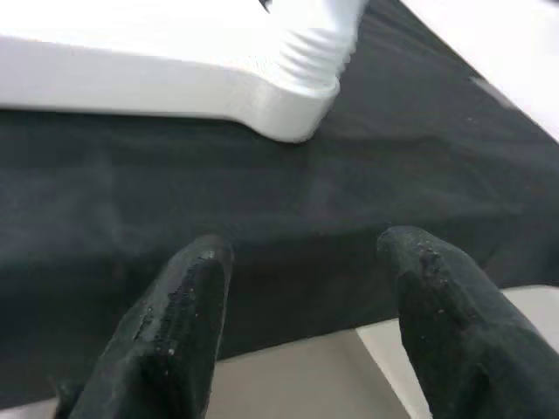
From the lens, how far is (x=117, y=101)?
0.658 ft

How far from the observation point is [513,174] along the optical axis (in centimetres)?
33.9

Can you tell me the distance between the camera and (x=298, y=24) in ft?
0.620

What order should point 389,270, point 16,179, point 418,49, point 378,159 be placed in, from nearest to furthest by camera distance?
point 389,270 → point 16,179 → point 378,159 → point 418,49

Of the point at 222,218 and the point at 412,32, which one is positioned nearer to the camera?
the point at 222,218

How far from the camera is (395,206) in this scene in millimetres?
241

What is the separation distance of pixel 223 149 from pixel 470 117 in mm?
316

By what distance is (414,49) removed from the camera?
0.489m

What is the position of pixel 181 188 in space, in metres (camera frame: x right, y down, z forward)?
(-0.053, -0.012, 0.188)

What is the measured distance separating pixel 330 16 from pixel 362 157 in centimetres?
10.6

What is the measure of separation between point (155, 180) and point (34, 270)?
0.068 m

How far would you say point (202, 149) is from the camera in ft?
0.696

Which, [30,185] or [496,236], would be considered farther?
[496,236]

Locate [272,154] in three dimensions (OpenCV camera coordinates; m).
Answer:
(-0.005, -0.036, 0.231)

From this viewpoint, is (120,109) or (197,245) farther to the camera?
(120,109)

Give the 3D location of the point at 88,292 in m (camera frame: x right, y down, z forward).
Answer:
(-0.083, 0.035, 0.153)

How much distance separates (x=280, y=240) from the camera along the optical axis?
19.0 cm

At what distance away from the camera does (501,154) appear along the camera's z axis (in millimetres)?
360

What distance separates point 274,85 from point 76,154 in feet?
0.363

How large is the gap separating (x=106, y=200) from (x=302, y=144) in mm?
132

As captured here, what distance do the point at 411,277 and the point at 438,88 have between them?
41.2 centimetres

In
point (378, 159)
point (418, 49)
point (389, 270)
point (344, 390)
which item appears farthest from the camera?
point (344, 390)

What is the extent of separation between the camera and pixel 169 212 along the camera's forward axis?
0.174 metres
